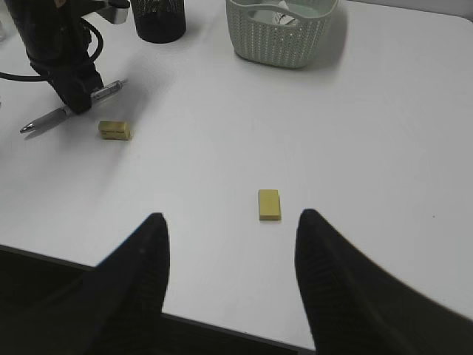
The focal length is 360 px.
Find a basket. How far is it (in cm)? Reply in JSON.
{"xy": [288, 46], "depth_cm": 49.1}
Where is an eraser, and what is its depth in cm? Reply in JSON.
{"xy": [270, 207], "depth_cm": 37.5}
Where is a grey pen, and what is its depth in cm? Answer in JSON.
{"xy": [61, 114], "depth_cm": 45.2}
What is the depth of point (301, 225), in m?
0.112
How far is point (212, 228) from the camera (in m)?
0.370
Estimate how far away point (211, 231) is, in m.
0.368
